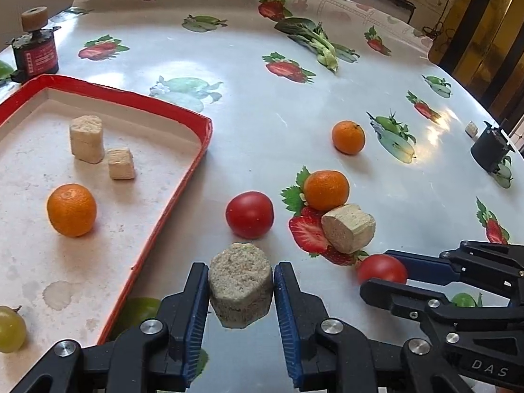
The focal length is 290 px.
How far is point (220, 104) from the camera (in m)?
0.299
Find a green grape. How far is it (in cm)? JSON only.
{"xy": [6, 329], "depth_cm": 10.9}
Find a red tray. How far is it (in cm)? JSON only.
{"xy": [170, 113], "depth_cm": 23.8}
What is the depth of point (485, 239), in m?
0.257
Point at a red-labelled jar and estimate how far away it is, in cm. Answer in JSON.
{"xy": [35, 51], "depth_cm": 24.8}
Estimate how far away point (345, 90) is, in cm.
38.5
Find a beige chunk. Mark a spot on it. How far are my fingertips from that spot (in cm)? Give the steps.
Where the fingertips would meet: pixel (240, 272), depth ≈ 13.1 cm
Beige chunk: pixel (240, 290), depth ≈ 10.4 cm
Ahead = object depth - fingertip depth = 10.4 - 13.1 = -2.7 cm
Right of the fingertips ≈ 0.0 cm
Down from the fingertips ≈ 0.0 cm
Distance = √(ahead² + right² + down²) = √((-2.7)² + 0.0² + 0.0²) = 2.7 cm
